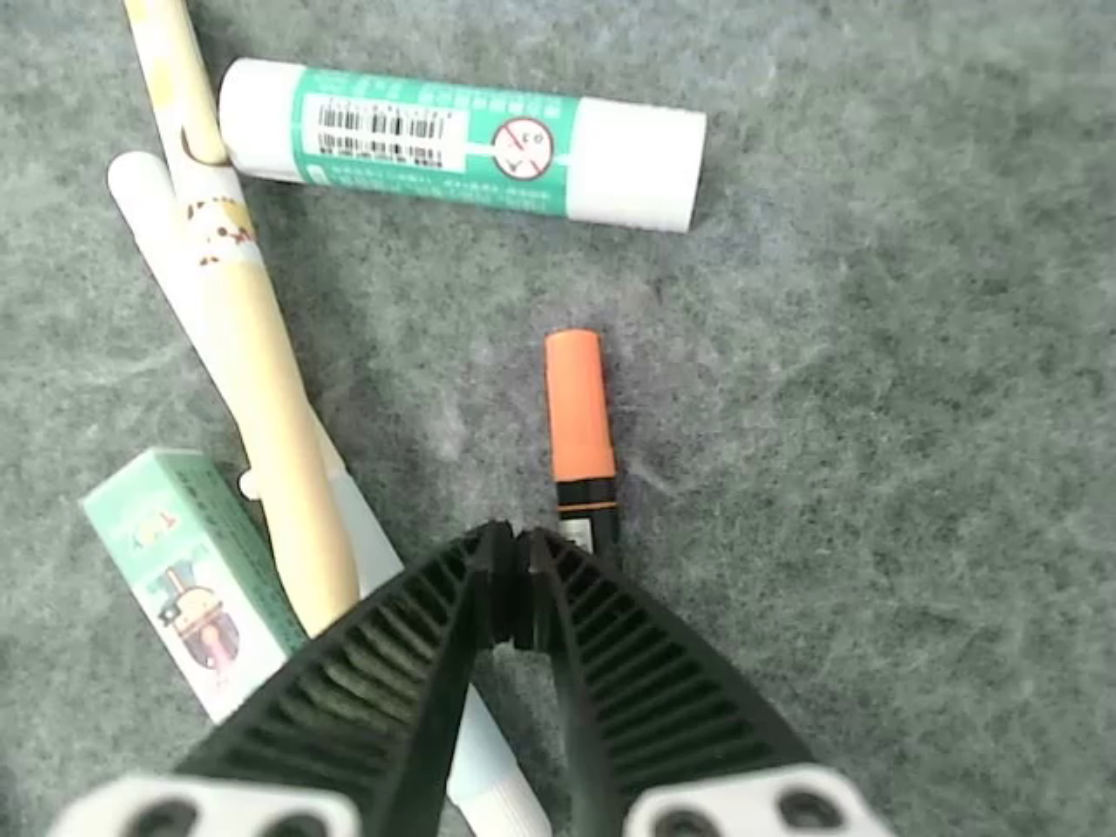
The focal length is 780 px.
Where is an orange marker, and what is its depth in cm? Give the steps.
Position in the image: (579, 436)
Endpoints: (553, 447), (610, 443)
Span in the image = sqrt((610 - 553)^2 + (447 - 443)^2) = 57 px
True span: about 1.0 cm
Depth = focal length * true span / span in the image = 780 * 1.0 / 57 = 13.7 cm
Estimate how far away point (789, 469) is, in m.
0.137
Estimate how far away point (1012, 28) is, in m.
0.142
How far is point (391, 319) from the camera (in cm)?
14.5
